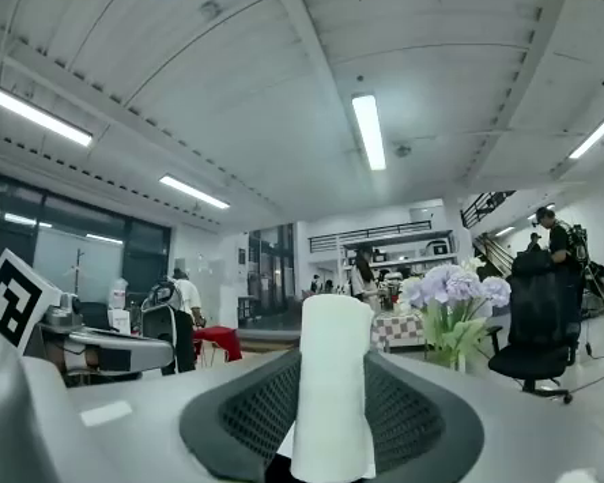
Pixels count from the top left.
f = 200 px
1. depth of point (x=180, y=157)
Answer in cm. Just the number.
247
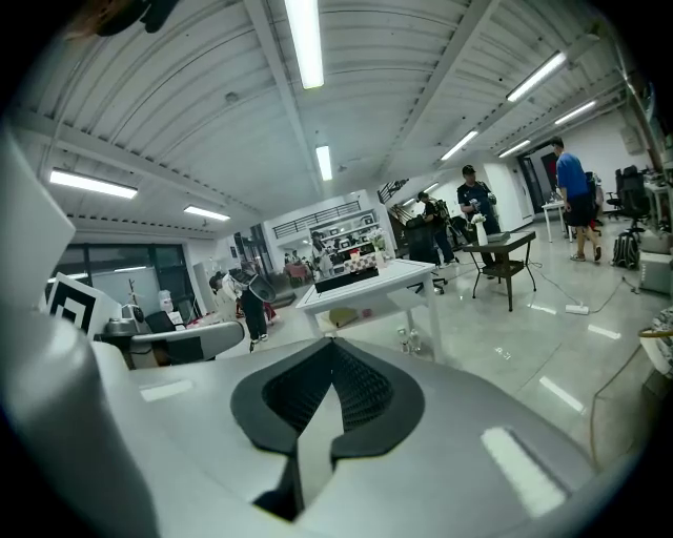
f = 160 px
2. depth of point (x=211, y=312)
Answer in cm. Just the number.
365
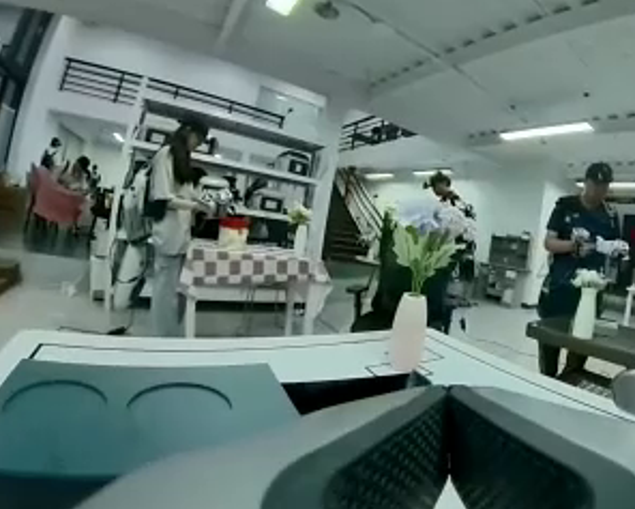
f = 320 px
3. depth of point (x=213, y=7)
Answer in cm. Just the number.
291
